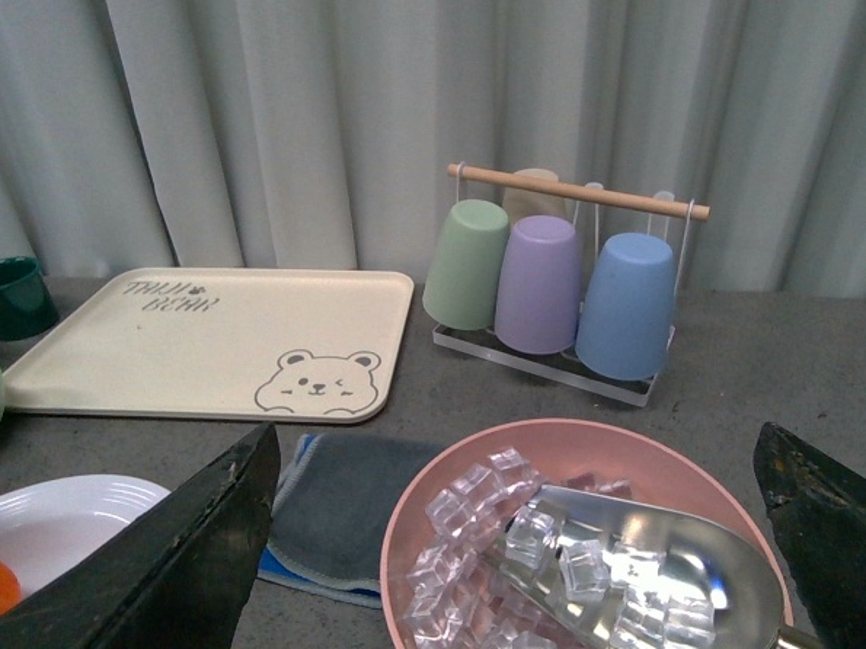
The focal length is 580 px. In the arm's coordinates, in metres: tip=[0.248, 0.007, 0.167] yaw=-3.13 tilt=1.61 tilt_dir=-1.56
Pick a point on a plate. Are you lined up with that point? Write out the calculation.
Plate: pixel (47, 524)
Going straight down, the gripper lands: below the image
Gap right in the image ≈ -0.305 m
Gap up in the image ≈ 0.209 m
Image right, in the arm's axes = (cos(yaw), sin(yaw)) = (cos(-3.13), sin(-3.13)) = (-1.000, -0.012)
Image up, in the arm's axes = (-sin(yaw), cos(yaw)) = (0.012, -1.000)
Move = gap right × image right + gap up × image up = -0.305 × (-1.000, -0.012) + 0.209 × (0.012, -1.000) = (0.308, -0.205) m
New position = tip + move = (0.248, 0.007) + (0.308, -0.205) = (0.556, -0.198) m
Distance to move = √(0.308² + (-0.205)²) = 0.370 m
Lined up (within 0.02 m)? 0.370 ≥ 0.02, so no
